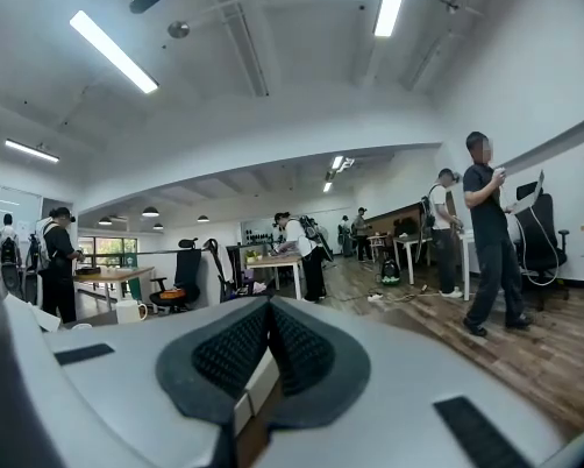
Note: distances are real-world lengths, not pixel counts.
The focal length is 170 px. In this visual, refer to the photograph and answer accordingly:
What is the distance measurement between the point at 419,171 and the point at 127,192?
5965 mm

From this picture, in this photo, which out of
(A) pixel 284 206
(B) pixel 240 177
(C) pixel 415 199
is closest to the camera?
(C) pixel 415 199

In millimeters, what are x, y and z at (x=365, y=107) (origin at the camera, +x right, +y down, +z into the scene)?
(1187, -1890, 2219)

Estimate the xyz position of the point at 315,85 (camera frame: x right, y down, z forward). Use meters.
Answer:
(0.445, -2.365, 2.261)

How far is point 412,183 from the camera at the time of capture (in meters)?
3.502

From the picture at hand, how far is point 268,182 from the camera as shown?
5212mm

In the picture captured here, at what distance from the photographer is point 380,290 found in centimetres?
276.9

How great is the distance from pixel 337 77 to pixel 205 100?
2.320 meters

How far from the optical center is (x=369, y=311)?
2.118 metres

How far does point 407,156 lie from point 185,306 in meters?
4.995

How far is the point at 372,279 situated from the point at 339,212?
2.573 metres

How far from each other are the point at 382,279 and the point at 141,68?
446.7cm

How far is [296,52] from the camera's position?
168.1 cm

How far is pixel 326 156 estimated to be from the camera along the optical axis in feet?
7.896

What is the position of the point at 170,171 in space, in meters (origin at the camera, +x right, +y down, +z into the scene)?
(-2.056, -1.023, 2.447)

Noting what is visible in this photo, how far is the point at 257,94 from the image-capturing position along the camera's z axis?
228.0 centimetres

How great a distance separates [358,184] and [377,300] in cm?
398.6

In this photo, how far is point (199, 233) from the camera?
5.399 metres

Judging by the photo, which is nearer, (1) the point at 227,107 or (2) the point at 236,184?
(1) the point at 227,107

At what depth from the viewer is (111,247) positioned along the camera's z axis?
4.360m

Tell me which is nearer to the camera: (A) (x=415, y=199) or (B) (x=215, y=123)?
(B) (x=215, y=123)

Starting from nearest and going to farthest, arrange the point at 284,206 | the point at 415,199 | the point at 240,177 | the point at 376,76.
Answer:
the point at 376,76
the point at 415,199
the point at 240,177
the point at 284,206

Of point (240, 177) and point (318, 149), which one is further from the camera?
point (240, 177)
